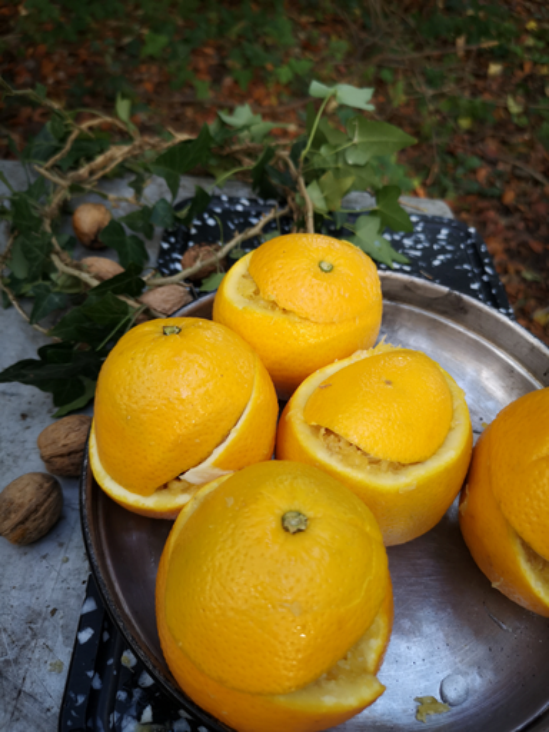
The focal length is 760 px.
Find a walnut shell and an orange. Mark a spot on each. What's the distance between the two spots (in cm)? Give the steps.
Walnut shell: pixel (65, 445), depth ≈ 38.1 cm
Orange: pixel (383, 435), depth ≈ 28.5 cm
Difference across the image ≈ 14.7 cm
Depth difference = 38.1 - 28.5 = 9.6 cm
Distance = sqrt(difference across the image^2 + depth difference^2) = sqrt(14.7^2 + 9.6^2) = 17.6 cm
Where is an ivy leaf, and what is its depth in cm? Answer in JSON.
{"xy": [183, 159], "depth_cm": 42.0}
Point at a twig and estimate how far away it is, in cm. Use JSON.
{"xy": [220, 252], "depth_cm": 41.1}
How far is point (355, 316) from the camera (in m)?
0.321
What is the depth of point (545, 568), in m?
0.288
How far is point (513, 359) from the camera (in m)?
0.379
